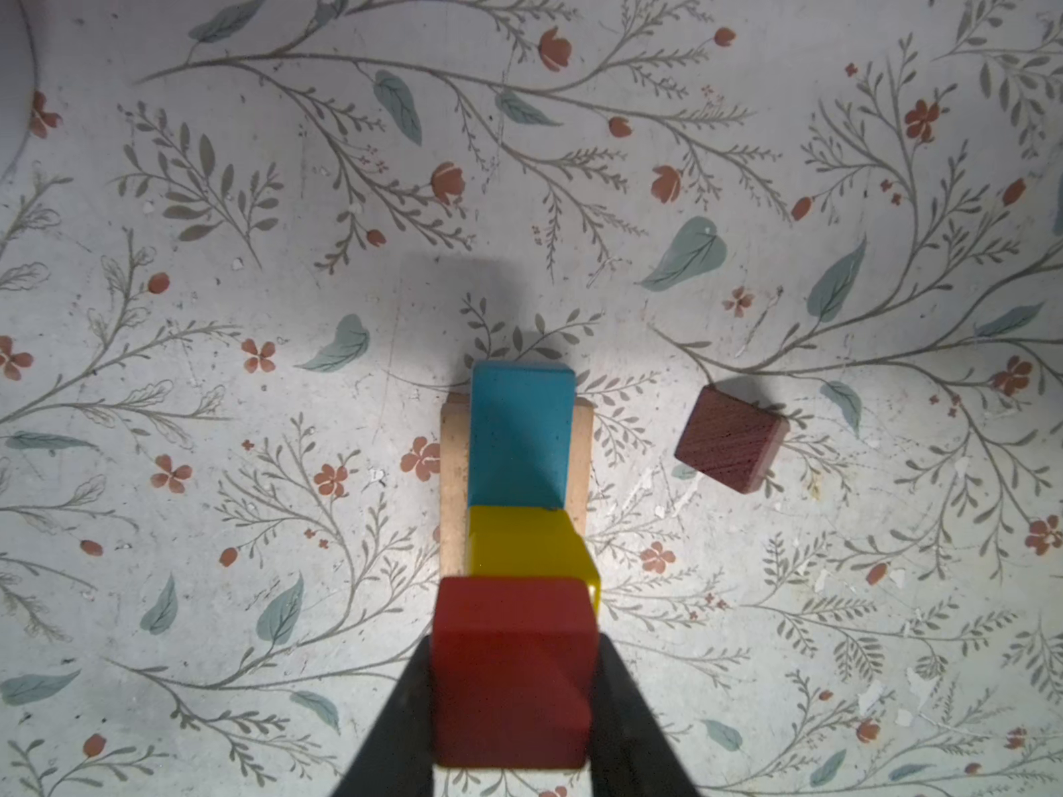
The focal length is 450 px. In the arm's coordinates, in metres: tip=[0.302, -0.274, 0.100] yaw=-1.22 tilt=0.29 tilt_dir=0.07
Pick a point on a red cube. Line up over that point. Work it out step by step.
Red cube: pixel (510, 689)
Where the gripper would land: (508, 664)
Error right in the image ~ -0.001 m
Error up in the image ~ 0.004 m
Image right, in the arm's axes = (cos(yaw), sin(yaw)) = (cos(-1.22), sin(-1.22)) = (0.344, -0.939)
Image up, in the arm's axes = (-sin(yaw), cos(yaw)) = (0.939, 0.344)
Move = error right * image right + error up * image up = -0.001 * (0.344, -0.939) + 0.004 * (0.939, 0.344) = (0.003, 0.002) m
New position = tip + move = (0.302, -0.274) + (0.003, 0.002) = (0.305, -0.272) m
Length of the move = sqrt(0.003**2 + 0.002**2) = 0.004 m
Already lined up (within 0.02 m)? 0.004 < 0.02, so yes
